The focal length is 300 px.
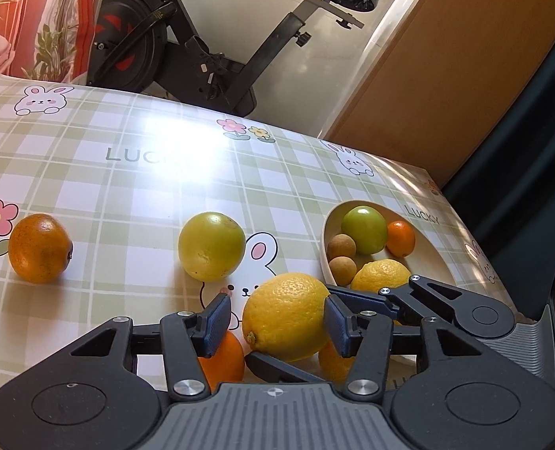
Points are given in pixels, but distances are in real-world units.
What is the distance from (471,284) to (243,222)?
1.159 ft

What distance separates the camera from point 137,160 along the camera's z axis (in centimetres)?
24.8

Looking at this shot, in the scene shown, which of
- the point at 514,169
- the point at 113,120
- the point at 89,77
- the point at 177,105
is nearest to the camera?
the point at 113,120

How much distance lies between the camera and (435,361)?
6.4 centimetres

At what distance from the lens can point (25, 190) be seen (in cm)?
17.0

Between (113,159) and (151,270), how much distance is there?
0.401 ft

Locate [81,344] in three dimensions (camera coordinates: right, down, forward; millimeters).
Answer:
(-61, 37, 72)

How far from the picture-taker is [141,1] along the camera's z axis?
2.324ft

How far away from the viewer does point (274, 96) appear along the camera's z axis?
1.21m

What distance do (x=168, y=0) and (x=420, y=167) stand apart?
93.0 cm

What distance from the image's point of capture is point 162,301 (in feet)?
0.58

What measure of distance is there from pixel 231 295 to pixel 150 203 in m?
0.10

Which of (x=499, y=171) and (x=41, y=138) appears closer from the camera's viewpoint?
(x=41, y=138)

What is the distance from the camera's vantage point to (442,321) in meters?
0.09

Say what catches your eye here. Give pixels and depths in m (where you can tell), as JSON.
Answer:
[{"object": "yellow-green citrus", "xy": [212, 246], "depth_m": 0.177}, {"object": "cream plate", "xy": [434, 258], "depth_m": 0.321}, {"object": "large yellow lemon", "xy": [286, 315], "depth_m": 0.135}, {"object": "small orange", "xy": [223, 359]}]

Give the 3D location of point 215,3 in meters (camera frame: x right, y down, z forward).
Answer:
(-0.251, -0.914, 0.943)

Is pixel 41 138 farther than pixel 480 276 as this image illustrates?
No

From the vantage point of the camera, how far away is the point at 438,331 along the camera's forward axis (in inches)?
3.20
